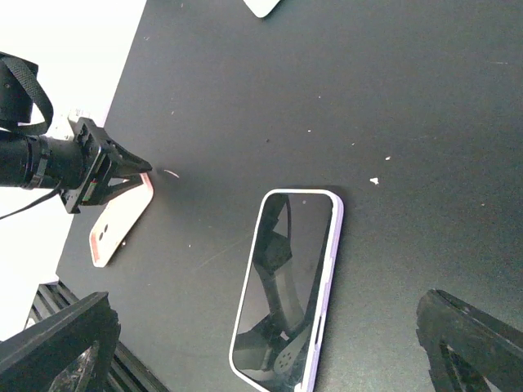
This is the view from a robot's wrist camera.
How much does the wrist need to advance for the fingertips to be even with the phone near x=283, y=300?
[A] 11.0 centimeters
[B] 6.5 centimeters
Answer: A
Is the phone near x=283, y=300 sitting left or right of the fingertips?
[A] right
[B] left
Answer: A
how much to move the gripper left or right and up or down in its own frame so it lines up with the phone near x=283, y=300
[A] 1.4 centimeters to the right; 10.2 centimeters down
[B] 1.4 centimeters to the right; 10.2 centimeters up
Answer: A
